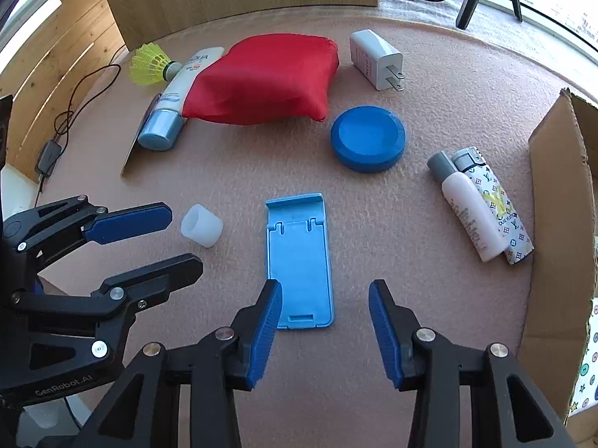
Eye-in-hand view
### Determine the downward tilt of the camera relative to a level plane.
67 degrees

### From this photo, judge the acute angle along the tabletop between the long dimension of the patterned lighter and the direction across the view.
69 degrees

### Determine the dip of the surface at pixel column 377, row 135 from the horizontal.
1 degree

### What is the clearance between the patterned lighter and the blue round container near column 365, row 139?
3.2 centimetres

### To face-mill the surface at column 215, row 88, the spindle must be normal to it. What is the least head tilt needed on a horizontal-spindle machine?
56 degrees

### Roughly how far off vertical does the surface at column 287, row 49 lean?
72 degrees

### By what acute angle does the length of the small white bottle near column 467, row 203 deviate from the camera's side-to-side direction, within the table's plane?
69 degrees

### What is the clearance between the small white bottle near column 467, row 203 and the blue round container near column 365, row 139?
1.7 centimetres

